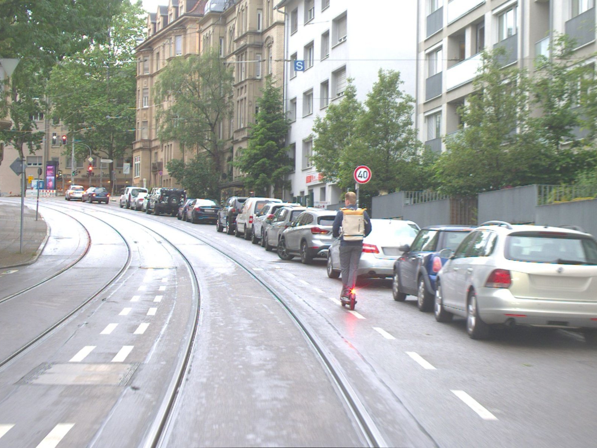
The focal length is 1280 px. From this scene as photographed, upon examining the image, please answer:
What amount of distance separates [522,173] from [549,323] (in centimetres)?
1983

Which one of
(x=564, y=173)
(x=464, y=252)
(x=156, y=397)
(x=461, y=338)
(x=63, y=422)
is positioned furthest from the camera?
(x=564, y=173)

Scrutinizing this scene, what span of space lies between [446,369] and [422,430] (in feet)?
12.3

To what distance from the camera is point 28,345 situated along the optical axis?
47.6 ft

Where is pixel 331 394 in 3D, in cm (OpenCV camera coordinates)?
(27, 143, 1080)

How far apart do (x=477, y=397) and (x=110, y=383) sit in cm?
322

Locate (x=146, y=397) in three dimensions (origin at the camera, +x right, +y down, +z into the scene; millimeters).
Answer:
(-1234, 1404, 10405)

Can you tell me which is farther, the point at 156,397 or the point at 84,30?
the point at 84,30

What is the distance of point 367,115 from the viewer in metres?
57.2

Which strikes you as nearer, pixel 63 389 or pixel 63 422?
pixel 63 422

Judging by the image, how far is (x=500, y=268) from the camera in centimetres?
1556

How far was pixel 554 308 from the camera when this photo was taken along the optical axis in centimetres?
1516

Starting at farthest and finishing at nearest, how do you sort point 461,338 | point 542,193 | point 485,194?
point 485,194 → point 542,193 → point 461,338

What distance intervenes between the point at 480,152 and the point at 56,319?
18.2 meters

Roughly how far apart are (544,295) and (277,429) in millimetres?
6923

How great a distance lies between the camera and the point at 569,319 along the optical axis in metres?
15.1

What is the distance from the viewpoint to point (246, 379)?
38.1 feet

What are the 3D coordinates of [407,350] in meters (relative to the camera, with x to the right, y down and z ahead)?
(1.25, 1.45, 14.70)

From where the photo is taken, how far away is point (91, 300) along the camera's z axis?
21448 millimetres

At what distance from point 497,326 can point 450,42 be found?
4078 cm

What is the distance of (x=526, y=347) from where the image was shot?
1548 cm

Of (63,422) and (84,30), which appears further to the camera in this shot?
(84,30)

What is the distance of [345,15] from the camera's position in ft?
227
